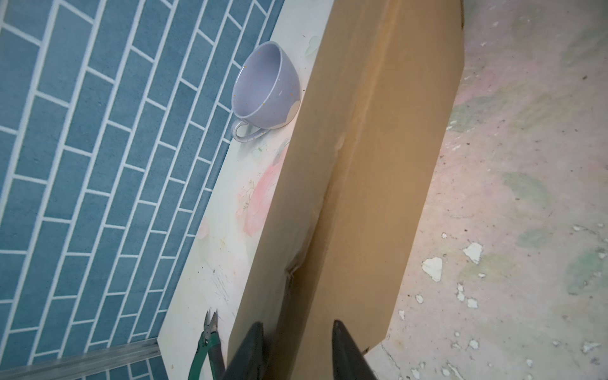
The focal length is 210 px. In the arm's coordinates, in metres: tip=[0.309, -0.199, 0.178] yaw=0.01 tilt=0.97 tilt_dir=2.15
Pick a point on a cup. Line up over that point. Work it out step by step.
Cup: pixel (279, 87)
Where the gripper would land: (297, 324)
Gap right in the image ≈ -0.106 m
Gap up in the image ≈ 0.260 m
Image right, in the arm's axes = (cos(yaw), sin(yaw)) = (cos(0.01), sin(0.01)) = (1.000, 0.010)
Image up, in the arm's axes = (-sin(yaw), cos(yaw)) = (-0.010, 1.000)
Move = gap right × image right + gap up × image up = -0.106 × (1.000, 0.010) + 0.260 × (-0.010, 1.000) = (-0.109, 0.259) m
Goal = tip + move = (0.309, -0.199) + (-0.109, 0.259) = (0.200, 0.060) m
Distance to move = √((-0.109)² + 0.259²) = 0.281 m
Already lined up (within 0.02 m)? 0.281 ≥ 0.02, so no
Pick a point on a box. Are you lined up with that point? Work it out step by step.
Box: pixel (332, 254)
Where the gripper would land: (297, 324)
Gap right in the image ≈ 0.016 m
Gap up in the image ≈ 0.028 m
Image right, in the arm's axes = (cos(yaw), sin(yaw)) = (cos(0.01), sin(0.01)) = (1.000, 0.010)
Image up, in the arm's axes = (-sin(yaw), cos(yaw)) = (-0.010, 1.000)
Move = gap right × image right + gap up × image up = 0.016 × (1.000, 0.010) + 0.028 × (-0.010, 1.000) = (0.016, 0.028) m
Goal = tip + move = (0.309, -0.199) + (0.016, 0.028) = (0.325, -0.171) m
Distance to move = √(0.016² + 0.028²) = 0.032 m
Lined up (within 0.02 m)? 0.032 ≥ 0.02, so no
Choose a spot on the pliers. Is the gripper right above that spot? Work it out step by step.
Pliers: pixel (210, 345)
Where the gripper would land: (297, 324)
Gap right in the image ≈ -0.341 m
Gap up in the image ≈ -0.096 m
Image right, in the arm's axes = (cos(yaw), sin(yaw)) = (cos(0.01), sin(0.01)) = (1.000, 0.010)
Image up, in the arm's axes = (-sin(yaw), cos(yaw)) = (-0.010, 1.000)
Move = gap right × image right + gap up × image up = -0.341 × (1.000, 0.010) + (-0.096) × (-0.010, 1.000) = (-0.340, -0.099) m
Goal = tip + move = (0.309, -0.199) + (-0.340, -0.099) = (-0.031, -0.298) m
Distance to move = √((-0.340)² + (-0.099)²) = 0.354 m
Lined up (within 0.02 m)? 0.354 ≥ 0.02, so no
